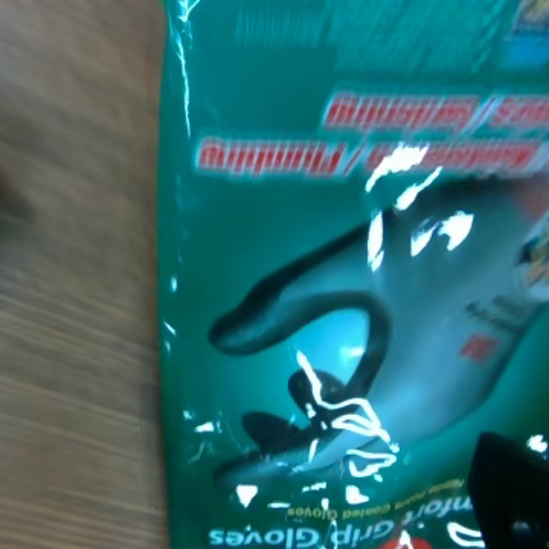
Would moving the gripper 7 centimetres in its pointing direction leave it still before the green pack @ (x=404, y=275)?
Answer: No.
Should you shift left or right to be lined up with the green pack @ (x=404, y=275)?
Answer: Right.
